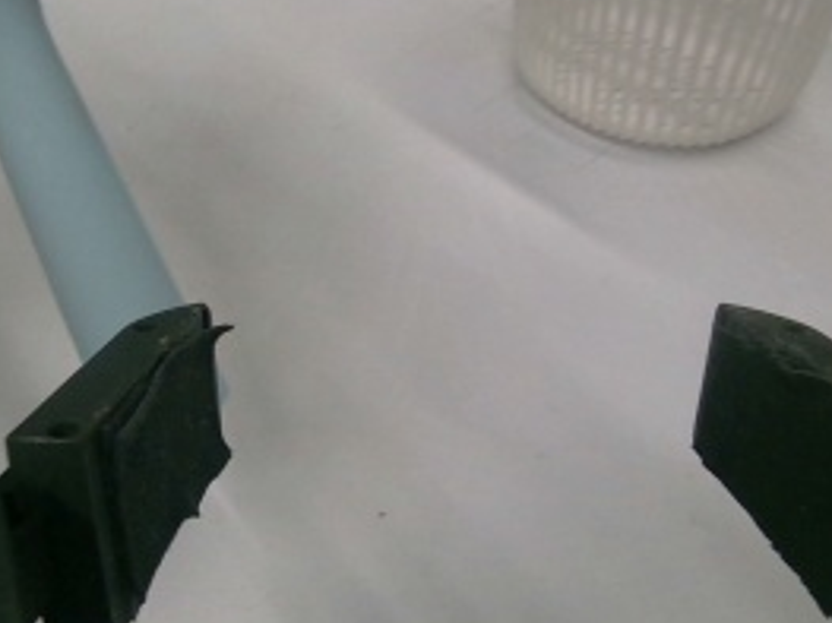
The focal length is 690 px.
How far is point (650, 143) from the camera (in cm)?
27.6
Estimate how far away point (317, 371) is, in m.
0.227
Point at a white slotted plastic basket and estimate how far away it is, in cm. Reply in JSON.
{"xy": [672, 36], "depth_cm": 23.4}
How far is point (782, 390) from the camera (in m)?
0.084
